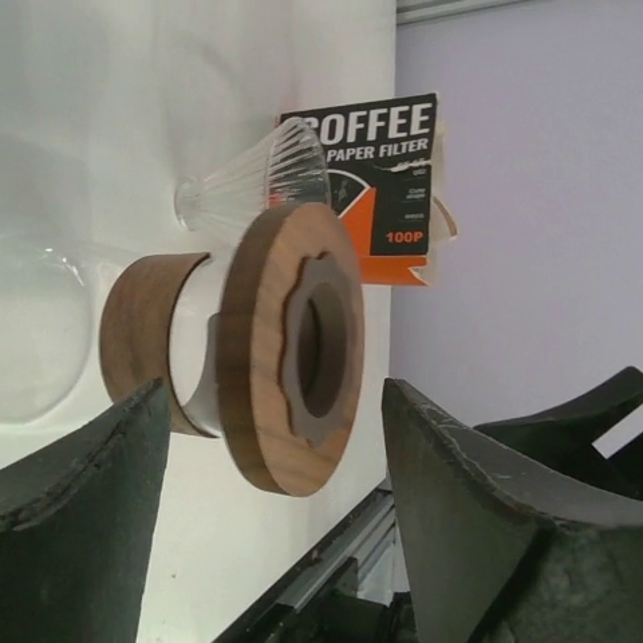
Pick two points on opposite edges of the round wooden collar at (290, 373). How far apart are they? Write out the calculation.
Actual span: about 8.9 cm
Endpoints: (290, 206), (290, 493)
Span in pixels = 493 - 206 = 287 px
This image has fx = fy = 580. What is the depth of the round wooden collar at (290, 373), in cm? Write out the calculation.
Distance from the camera = focal length * actual span / span in pixels = 580 * 8.9 / 287 = 18.0 cm
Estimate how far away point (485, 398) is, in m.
0.83
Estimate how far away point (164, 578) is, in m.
0.36
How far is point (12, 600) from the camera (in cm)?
6.1
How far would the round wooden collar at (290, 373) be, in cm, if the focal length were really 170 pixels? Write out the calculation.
Distance from the camera = focal length * actual span / span in pixels = 170 * 8.9 / 287 = 5.3 cm
